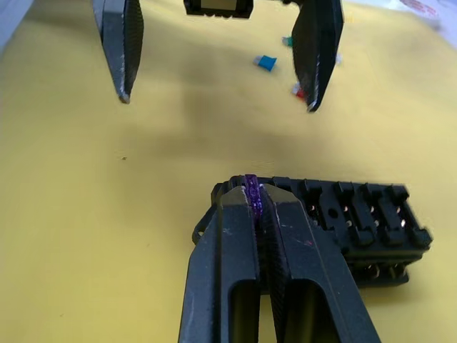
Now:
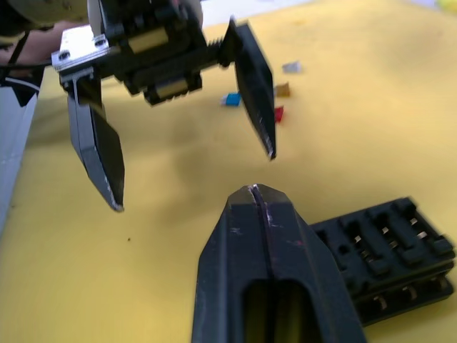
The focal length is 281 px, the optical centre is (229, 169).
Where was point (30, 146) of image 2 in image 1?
[29, 19]
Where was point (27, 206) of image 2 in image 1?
[7, 79]
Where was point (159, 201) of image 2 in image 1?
[159, 129]
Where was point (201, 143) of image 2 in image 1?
[220, 90]
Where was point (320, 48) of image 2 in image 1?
[360, 50]
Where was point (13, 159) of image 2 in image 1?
[4, 25]
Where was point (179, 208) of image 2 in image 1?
[179, 143]
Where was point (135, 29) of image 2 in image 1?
out of view
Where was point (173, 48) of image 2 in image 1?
out of view
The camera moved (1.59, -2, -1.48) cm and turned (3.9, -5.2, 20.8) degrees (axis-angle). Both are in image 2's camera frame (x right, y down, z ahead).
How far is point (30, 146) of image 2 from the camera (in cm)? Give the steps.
In image 1: (29, 19)
Lens distortion: too large to triangulate
Estimated depth ≈ 23.9 cm
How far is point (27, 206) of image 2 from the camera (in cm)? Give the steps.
In image 1: (7, 79)
Lens distortion: too large to triangulate
Estimated depth ≈ 19.0 cm
